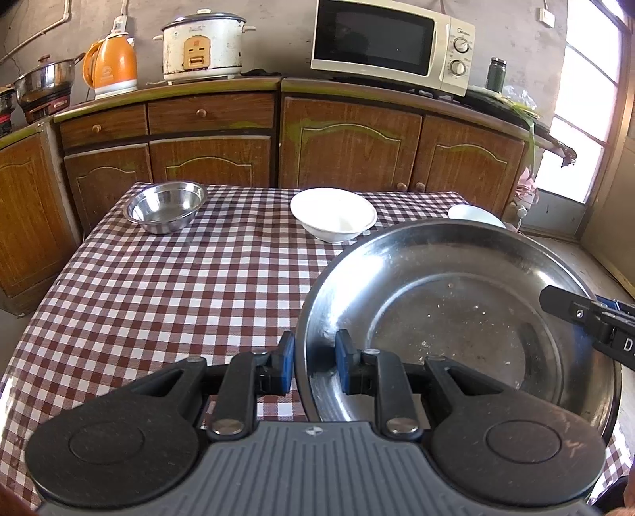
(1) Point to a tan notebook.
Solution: No tan notebook visible.
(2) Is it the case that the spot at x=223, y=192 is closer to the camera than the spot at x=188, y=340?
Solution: No.
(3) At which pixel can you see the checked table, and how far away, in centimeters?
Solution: x=179, y=298, 39cm
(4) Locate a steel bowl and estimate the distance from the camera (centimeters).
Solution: x=165, y=206, 54cm
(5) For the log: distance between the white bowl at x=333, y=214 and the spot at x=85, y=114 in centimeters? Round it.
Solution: Around 84cm.
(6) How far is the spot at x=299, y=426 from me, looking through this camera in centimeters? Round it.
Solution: Around 6cm.
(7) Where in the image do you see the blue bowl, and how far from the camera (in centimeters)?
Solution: Not in the image.
